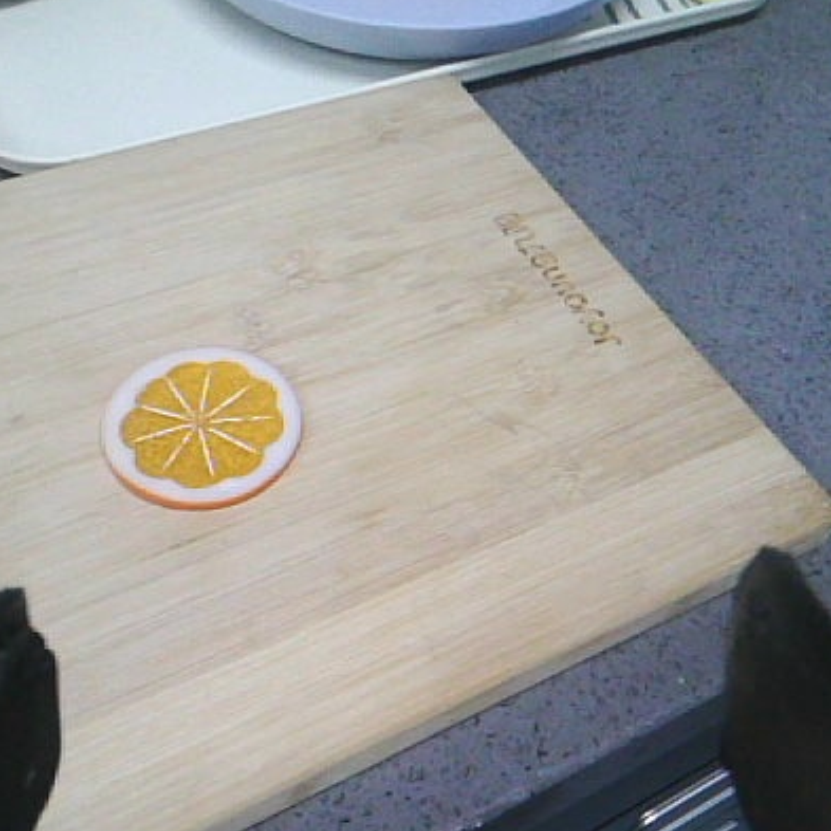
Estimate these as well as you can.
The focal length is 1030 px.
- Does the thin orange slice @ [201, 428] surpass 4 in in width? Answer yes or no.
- no
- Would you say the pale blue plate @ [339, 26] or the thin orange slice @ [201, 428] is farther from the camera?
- That would be the pale blue plate.
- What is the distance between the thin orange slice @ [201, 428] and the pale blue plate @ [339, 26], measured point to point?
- They're about 20.1 cm apart.
